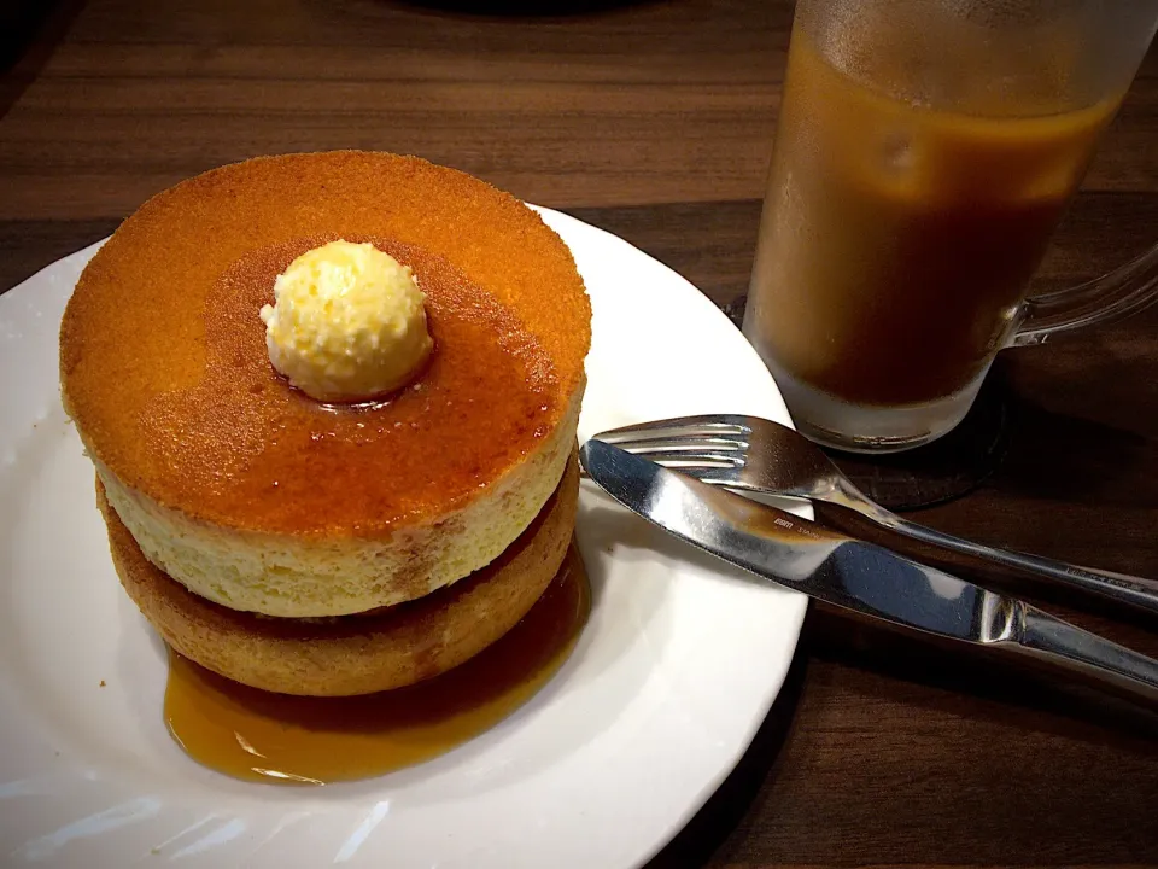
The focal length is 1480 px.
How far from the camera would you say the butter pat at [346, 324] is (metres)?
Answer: roughly 0.333 metres
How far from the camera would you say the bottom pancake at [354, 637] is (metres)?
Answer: roughly 0.352 metres
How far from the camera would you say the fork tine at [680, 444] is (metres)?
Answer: roughly 0.402 metres
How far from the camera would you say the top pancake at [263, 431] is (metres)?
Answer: roughly 0.339 metres
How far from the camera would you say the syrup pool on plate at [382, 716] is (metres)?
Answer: roughly 0.366 metres
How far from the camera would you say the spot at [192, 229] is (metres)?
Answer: roughly 0.377 metres
